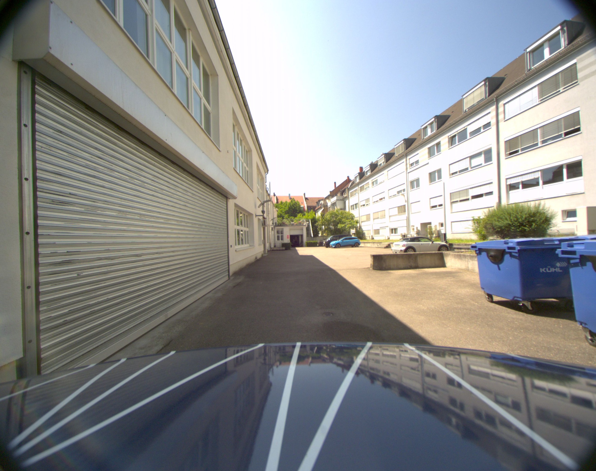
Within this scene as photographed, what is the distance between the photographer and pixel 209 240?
640 centimetres

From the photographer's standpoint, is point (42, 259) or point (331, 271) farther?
point (331, 271)

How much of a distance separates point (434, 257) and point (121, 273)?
10159 mm

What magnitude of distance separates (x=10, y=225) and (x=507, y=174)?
82.6 ft

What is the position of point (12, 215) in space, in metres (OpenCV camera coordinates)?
(-2.54, -0.20, 1.85)

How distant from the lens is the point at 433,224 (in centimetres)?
2482

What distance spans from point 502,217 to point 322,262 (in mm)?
11599

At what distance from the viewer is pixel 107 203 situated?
2.88 m

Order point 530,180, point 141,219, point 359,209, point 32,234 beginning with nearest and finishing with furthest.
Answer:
point 32,234, point 141,219, point 530,180, point 359,209

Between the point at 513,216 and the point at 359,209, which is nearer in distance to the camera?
the point at 513,216

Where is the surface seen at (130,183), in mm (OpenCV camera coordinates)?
(-2641, -855, 3280)

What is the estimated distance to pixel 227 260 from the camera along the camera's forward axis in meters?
8.09

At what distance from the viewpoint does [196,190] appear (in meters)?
5.55

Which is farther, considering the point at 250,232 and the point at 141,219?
the point at 250,232

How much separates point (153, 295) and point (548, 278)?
6853 mm

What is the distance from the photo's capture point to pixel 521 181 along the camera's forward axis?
52.9 feet

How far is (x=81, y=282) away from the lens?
250 centimetres

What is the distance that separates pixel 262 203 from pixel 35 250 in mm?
16205

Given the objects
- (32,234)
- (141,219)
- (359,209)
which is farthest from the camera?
(359,209)

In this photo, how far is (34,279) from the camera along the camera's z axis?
2.03m

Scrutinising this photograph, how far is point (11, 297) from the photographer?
6.04 ft

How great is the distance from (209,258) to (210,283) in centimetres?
75

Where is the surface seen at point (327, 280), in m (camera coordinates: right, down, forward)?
(1.03, 1.59, 7.73)
